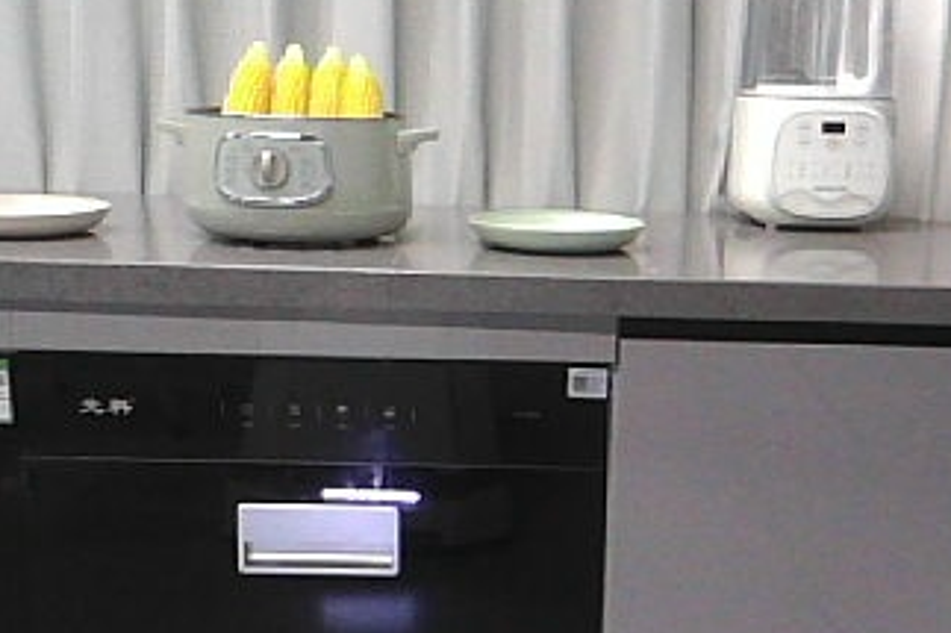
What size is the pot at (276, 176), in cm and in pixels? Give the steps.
Physical size: about 24.4 cm
Endpoints: (175, 172), (408, 183)
Size in pixels = sqrt((408 - 175)^2 + (183 - 172)^2) = 233 px
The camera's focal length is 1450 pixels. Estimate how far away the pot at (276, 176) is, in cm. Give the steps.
Distance = focal length * physical size / size in pixels = 1450 * 24.4 / 233 = 151.8 cm
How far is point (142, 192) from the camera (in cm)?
202.3
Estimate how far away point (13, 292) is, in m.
1.405
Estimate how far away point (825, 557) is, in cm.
151.6
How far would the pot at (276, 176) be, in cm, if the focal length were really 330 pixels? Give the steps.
Distance = focal length * physical size / size in pixels = 330 * 24.4 / 233 = 34.6 cm
